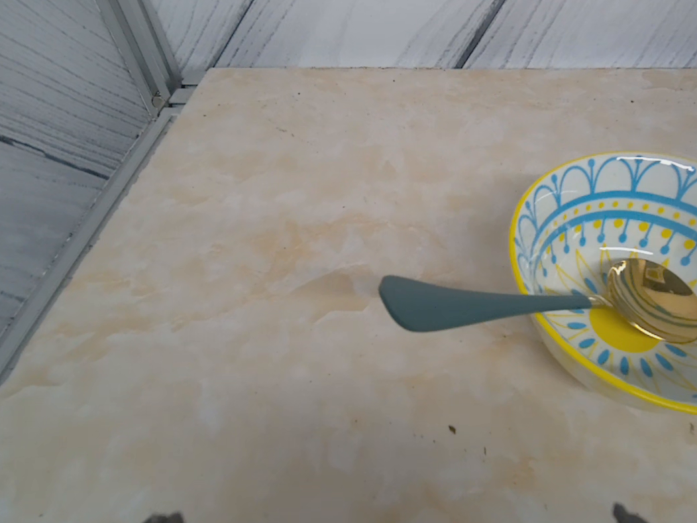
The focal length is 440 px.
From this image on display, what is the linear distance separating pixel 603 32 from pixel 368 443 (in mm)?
358

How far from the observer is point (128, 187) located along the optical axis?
0.34m

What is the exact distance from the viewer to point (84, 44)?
35.9cm

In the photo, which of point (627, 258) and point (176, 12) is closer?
point (627, 258)

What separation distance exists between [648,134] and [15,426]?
387 mm

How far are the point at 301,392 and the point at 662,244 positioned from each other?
0.585 ft

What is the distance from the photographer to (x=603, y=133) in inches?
11.47

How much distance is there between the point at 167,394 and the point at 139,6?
325mm

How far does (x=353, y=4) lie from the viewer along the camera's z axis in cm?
37.2

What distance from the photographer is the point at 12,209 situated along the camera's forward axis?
12.31 inches

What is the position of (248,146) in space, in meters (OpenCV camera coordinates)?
(-0.068, -0.075, 0.321)

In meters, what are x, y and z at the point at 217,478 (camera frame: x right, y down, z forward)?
(-0.051, 0.081, 0.180)

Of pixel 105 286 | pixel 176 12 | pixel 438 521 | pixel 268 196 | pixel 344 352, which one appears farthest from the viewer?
pixel 176 12

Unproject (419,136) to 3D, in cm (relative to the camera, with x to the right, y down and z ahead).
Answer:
(5.1, -8.1, 30.9)

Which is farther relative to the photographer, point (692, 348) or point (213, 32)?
point (213, 32)

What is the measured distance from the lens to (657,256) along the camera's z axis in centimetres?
20.0

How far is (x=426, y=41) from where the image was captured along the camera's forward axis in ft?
1.25

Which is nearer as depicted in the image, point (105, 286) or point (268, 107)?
point (105, 286)

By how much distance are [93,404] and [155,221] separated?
11.1cm

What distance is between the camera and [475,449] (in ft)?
0.57

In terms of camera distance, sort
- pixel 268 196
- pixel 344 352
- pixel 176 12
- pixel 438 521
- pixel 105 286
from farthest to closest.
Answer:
pixel 176 12 > pixel 268 196 > pixel 105 286 > pixel 344 352 > pixel 438 521

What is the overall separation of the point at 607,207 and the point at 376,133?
16.4 centimetres

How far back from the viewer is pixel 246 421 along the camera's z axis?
0.634 ft
